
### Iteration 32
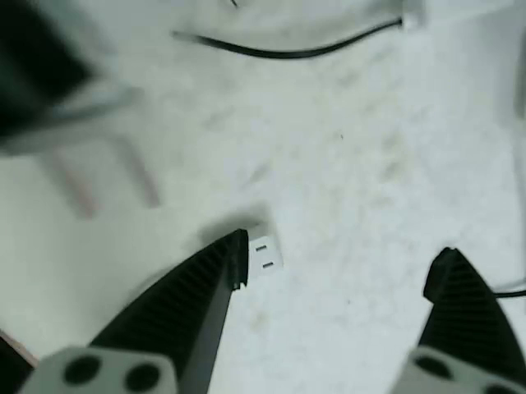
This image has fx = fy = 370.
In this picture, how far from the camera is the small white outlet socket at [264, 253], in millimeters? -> 241 mm.
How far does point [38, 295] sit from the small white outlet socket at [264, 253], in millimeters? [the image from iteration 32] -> 162 mm.

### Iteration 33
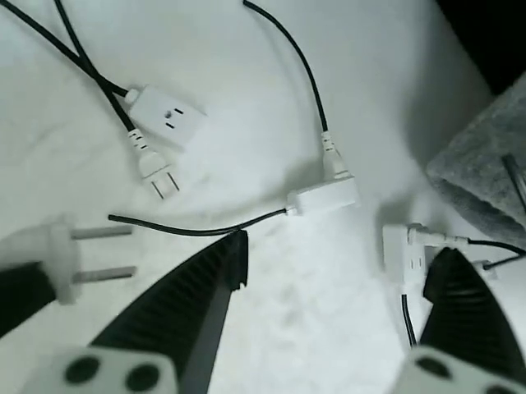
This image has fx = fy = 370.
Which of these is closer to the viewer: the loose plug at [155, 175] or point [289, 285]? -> The loose plug at [155, 175].
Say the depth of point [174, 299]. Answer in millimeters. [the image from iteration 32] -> 97 mm.
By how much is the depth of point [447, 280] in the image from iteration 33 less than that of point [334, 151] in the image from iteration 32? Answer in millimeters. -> 146 mm.

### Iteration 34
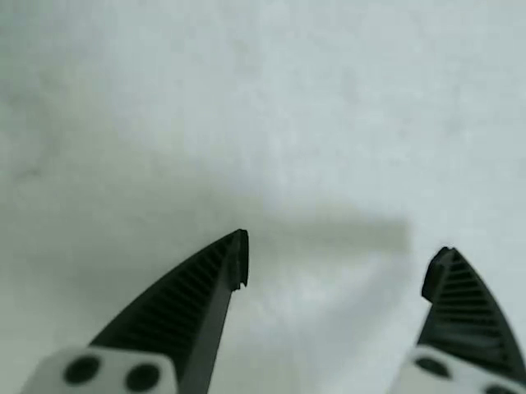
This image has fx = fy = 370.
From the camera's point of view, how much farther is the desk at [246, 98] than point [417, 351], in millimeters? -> 47 mm.
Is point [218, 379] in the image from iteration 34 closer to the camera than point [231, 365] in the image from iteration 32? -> Yes.
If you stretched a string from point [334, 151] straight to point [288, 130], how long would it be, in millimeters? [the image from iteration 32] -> 34 mm.
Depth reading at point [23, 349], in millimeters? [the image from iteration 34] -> 144 mm.
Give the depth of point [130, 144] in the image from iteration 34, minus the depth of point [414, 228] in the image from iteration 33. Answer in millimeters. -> -166 mm.
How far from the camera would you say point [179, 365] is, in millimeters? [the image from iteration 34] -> 77 mm.
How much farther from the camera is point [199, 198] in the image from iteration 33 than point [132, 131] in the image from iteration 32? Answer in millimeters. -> 42 mm.
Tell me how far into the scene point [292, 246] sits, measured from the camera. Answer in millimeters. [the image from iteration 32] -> 266 mm.
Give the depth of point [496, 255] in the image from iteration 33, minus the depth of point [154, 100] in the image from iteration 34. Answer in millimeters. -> 219 mm.
